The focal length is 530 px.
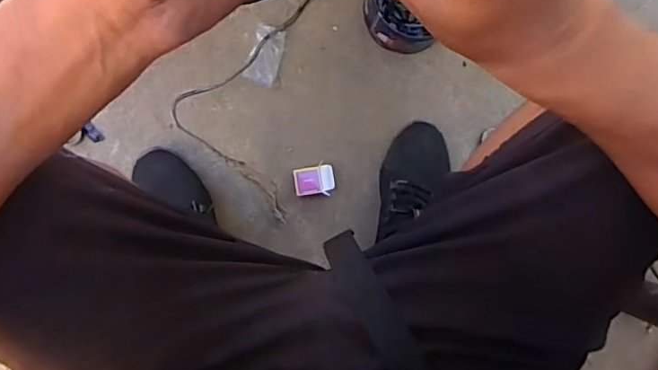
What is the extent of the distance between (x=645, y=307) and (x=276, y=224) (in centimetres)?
54.0

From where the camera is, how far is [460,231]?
445 mm

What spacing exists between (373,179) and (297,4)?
279 mm

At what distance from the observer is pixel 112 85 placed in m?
0.25

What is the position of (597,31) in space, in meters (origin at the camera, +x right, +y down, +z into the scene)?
(0.137, -0.078, 0.266)

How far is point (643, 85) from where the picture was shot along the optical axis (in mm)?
277

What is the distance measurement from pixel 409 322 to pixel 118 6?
1.070 feet

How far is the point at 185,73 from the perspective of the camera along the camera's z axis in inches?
29.80

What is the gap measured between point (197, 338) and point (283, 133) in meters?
0.41

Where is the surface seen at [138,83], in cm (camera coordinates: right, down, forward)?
(-26.7, -14.2, 74.5)

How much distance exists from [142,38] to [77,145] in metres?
0.56

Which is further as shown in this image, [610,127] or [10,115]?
[610,127]

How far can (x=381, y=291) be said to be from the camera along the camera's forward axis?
1.452 feet

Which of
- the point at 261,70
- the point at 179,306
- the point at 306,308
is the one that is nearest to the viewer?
the point at 179,306

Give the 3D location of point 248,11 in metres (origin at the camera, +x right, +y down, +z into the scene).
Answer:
(-0.116, -0.249, 0.759)

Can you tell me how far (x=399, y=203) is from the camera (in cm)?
71.8

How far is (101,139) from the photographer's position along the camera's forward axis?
2.433 ft

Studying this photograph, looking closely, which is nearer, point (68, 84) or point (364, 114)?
point (68, 84)

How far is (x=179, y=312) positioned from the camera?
0.40 meters

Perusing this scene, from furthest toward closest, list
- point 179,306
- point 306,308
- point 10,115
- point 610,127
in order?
point 306,308 → point 179,306 → point 610,127 → point 10,115

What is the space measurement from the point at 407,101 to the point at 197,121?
0.31 metres

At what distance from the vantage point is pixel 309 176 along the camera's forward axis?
762 millimetres

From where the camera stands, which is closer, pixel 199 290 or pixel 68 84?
pixel 68 84
